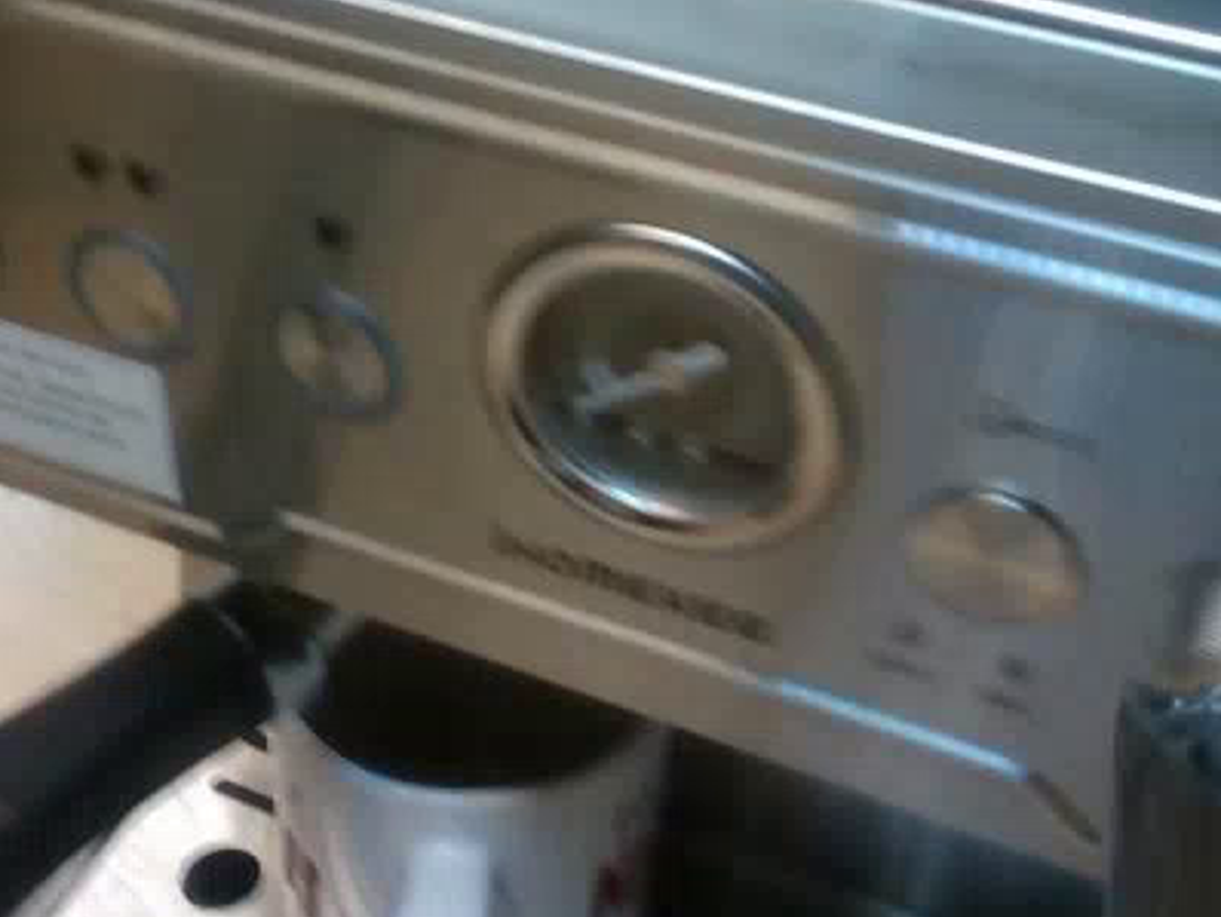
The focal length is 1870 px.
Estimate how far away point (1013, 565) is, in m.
0.22
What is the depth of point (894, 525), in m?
0.22
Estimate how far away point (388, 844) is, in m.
0.35
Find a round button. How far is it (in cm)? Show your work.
Pixel: (989, 553)
Opposite edges: (906, 555), (1078, 555)
Span in pixels = 1078 − 906 = 172 px
Real span ≈ 2.0 cm
Distance = focal length × real span / span in pixels = 1870 × 2.0 / 172 = 21.7 cm
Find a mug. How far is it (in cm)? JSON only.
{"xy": [464, 805], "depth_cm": 34.2}
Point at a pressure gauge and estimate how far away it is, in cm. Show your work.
Pixel: (661, 384)
Opposite edges: (492, 308), (842, 463)
Span in pixels = √((842 − 492)² + (463 − 308)²) = 383 px
Real span ≈ 4.5 cm
Distance = focal length × real span / span in pixels = 1870 × 4.5 / 383 = 22.0 cm
